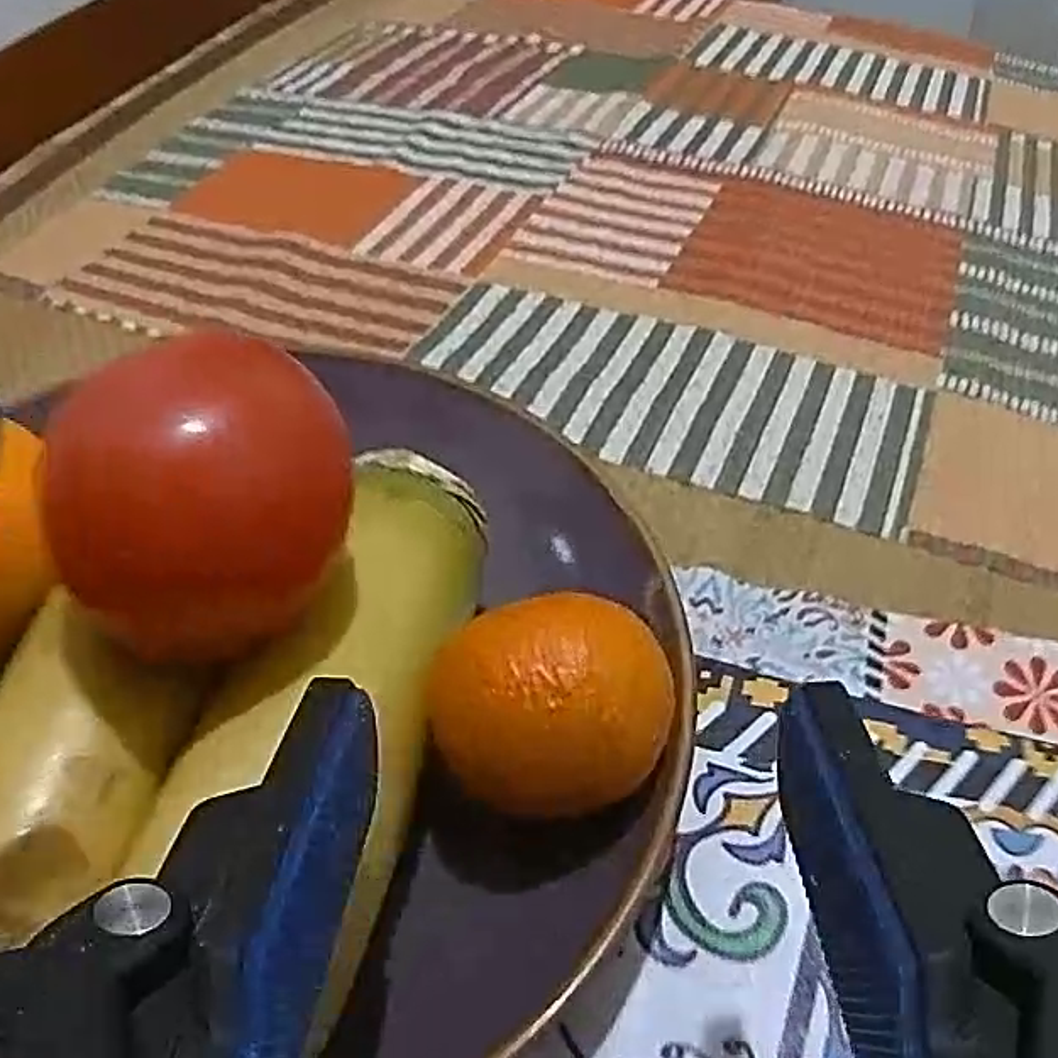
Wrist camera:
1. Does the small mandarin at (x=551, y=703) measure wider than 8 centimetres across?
no
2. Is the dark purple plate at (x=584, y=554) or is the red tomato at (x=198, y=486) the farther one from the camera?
dark purple plate
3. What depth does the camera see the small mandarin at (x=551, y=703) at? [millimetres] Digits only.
147
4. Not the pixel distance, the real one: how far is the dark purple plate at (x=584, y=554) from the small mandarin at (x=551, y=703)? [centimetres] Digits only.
5.8
